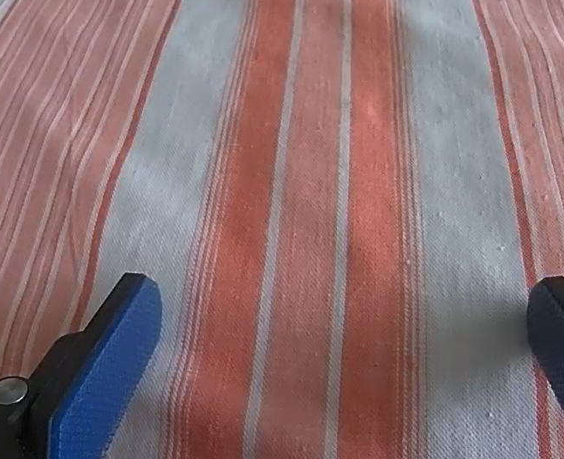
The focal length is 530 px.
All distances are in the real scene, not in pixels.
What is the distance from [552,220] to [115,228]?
115mm

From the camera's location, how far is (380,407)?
0.110 m

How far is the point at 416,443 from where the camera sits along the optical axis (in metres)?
0.105

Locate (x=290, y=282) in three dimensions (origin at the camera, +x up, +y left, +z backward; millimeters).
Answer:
(-13, -2, -126)

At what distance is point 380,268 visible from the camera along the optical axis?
12.5cm

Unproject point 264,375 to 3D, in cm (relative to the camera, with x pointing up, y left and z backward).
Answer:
(-3.3, 0.4, -11.6)

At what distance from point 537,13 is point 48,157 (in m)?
0.173

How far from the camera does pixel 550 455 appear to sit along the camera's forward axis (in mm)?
99

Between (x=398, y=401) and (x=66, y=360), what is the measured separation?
6.8 centimetres

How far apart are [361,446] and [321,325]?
29mm

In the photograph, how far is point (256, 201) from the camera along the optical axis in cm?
13.7

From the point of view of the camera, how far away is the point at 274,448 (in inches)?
4.24

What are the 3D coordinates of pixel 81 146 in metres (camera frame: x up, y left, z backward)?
(0.023, 0.061, -0.151)

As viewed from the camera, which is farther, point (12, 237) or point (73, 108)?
point (73, 108)

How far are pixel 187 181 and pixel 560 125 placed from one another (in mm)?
109

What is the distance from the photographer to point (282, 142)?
14.5 centimetres

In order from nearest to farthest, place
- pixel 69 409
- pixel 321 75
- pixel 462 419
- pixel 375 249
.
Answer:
pixel 69 409
pixel 462 419
pixel 375 249
pixel 321 75

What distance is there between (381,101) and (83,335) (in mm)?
103

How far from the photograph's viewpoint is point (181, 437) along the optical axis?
0.362 ft

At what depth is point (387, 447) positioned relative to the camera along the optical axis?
0.105 m

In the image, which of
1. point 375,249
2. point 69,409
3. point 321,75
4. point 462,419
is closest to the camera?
point 69,409

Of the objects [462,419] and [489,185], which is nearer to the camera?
[462,419]

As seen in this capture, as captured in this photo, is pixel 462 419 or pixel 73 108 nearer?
pixel 462 419
